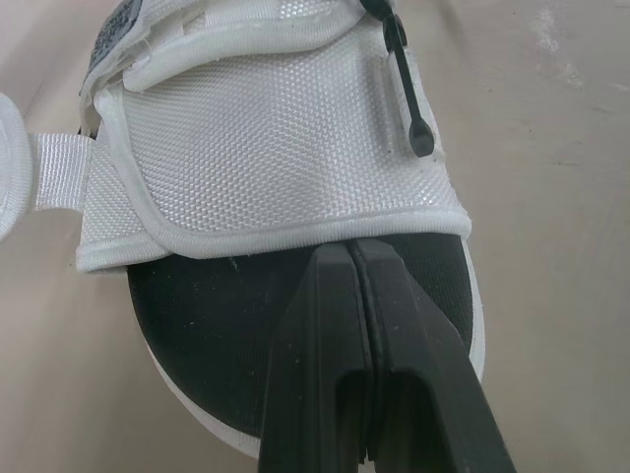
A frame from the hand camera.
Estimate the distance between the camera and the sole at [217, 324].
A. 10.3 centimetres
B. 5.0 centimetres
A.
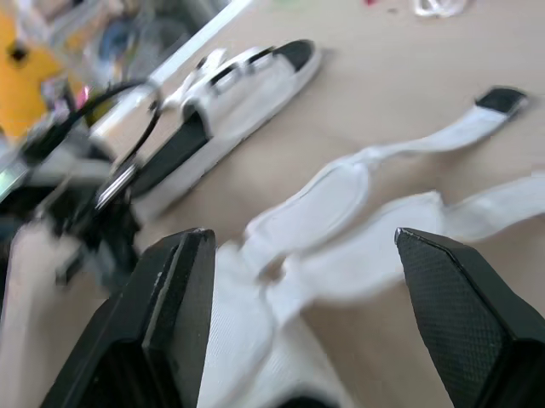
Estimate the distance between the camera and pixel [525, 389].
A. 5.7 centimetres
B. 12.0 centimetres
A.
